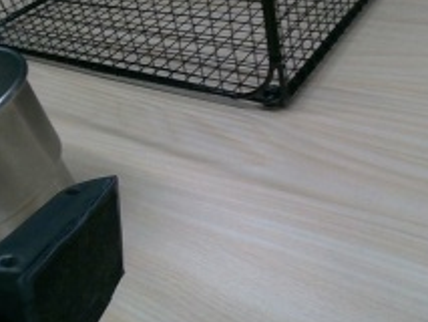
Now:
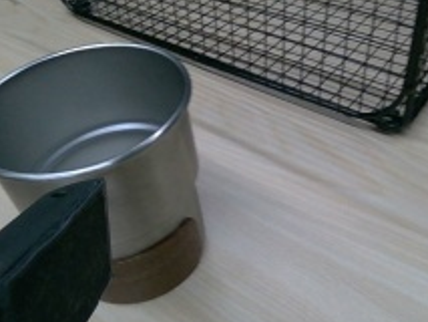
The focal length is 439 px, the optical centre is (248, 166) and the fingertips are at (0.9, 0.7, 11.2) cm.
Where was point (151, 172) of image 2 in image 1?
out of view
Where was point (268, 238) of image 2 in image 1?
[153, 220]
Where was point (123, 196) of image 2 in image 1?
out of view
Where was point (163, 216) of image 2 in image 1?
[24, 200]
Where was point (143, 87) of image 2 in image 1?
out of view
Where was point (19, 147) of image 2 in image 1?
out of view
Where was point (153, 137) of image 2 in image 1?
out of view
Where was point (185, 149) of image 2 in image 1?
[30, 129]
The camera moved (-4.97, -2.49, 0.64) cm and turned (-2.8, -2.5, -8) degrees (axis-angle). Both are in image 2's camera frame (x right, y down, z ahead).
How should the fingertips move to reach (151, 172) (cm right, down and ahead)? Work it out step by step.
Same point in image 1: out of view, so can't triangulate
Depth ≈ 14.4 cm
Right of the camera = (x - centre x) × depth / focal length = (151 - 248) × 14.4 / 439 = -3.2 cm
Down from the camera = (y - centre y) × depth / focal length = (172 - 166) × 14.4 / 439 = 0.2 cm
From the fingertips = (right, down, depth) - fingertips = (-3.2, 0.2, 14.4) - (0.9, 0.7, 11.2) = (-4.1, -0.5, 3.2) cm
Would closing now pinch that exact spot? no
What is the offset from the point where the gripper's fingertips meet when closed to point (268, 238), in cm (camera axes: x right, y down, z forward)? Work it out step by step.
Same point in image 1: (153, 220)
Lens distortion: small
With the camera's turn undone = (153, 220) rotated by (2.8, 2.5, 8) degrees = (168, 186)
Parallax in x = 168 - 268 = -100 px
Pixels from centre = 168 - 248 = -80 px
Depth = (focal length × move right - pixels from centre × move ahead) / parallax = (439 × (-4.97) - (-80) × 0.64) / (-100) = (-2181.83 - (-51.2)) / (-100) = -2130.63 / (-100) = 21.3 cm
Right of the camera = (x - centre x) × depth / focal length = (268 - 248) × 21.3 / 439 = 1.0 cm
Down from the camera = (y - centre y) × depth / focal length = (238 - 166) × 21.3 / 439 = 3.5 cm
From the fingertips = (right, down, depth) - fingertips = (1.0, 3.5, 21.3) - (0.9, 0.7, 11.2) = (0.1, 2.8, 10.1) cm
Would closing now pinch that exact spot? no
